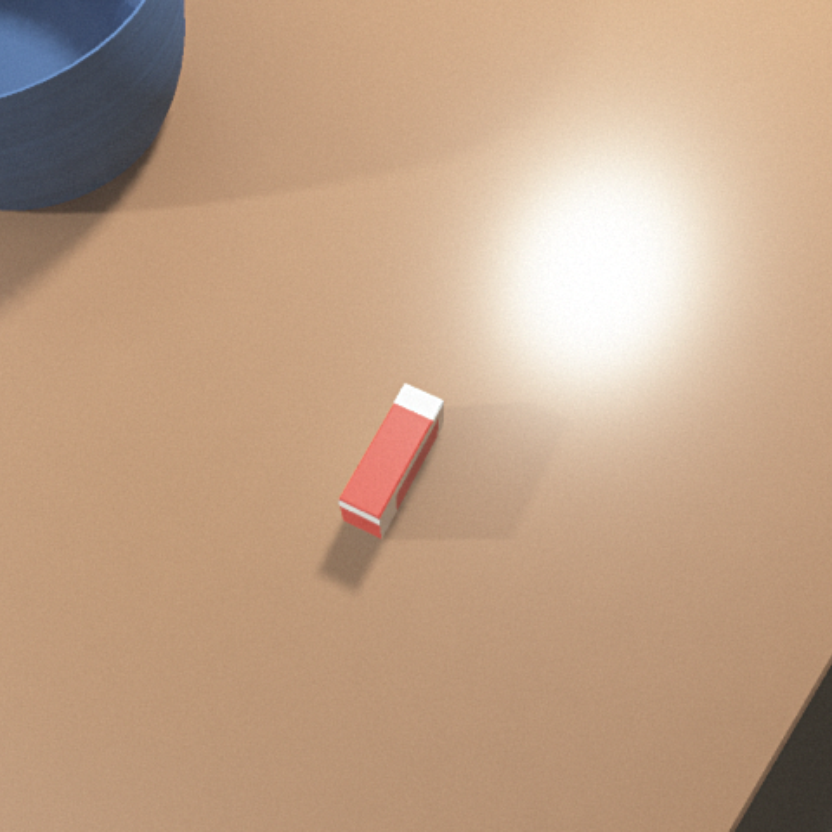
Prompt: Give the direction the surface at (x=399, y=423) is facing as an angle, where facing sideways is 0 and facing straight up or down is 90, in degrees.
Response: 90

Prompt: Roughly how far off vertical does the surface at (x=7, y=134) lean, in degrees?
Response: 3

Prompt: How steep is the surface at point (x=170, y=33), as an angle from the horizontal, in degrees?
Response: 84

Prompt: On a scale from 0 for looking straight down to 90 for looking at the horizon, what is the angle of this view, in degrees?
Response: 25

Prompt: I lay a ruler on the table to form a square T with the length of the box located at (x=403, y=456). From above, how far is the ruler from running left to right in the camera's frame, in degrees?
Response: 28

